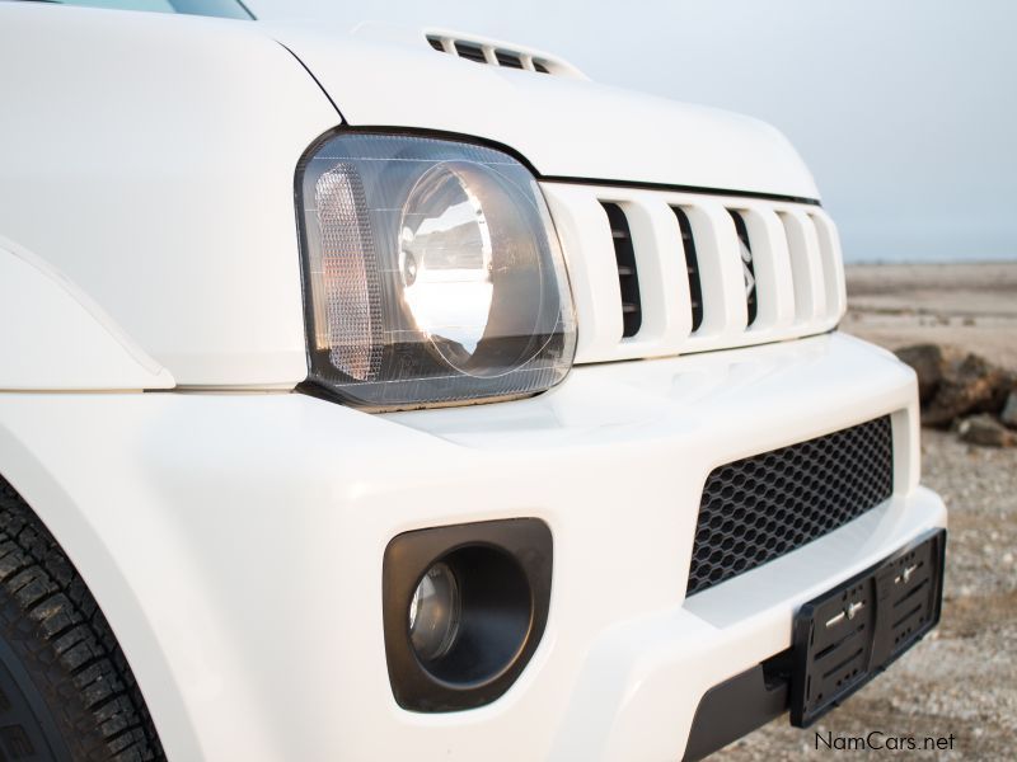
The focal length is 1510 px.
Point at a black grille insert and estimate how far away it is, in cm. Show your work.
Location: (787, 499)
Edges: (693, 553), (891, 441)
Size in pixels = sqrt((891 - 693)**2 + (553 - 441)**2) = 227 px
Real size ~ 31.6 cm
Depth = focal length * real size / size in pixels = 1510 * 31.6 / 227 = 210.2 cm
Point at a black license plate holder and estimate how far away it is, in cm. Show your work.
Location: (863, 626)
Edges: (790, 702), (945, 530)
Size in pixels = sqrt((945 - 790)**2 + (702 - 530)**2) = 232 px
Real size ~ 31.7 cm
Depth = focal length * real size / size in pixels = 1510 * 31.7 / 232 = 206.3 cm
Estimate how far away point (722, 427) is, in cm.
184.2
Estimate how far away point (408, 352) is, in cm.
171.9
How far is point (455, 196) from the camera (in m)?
1.783
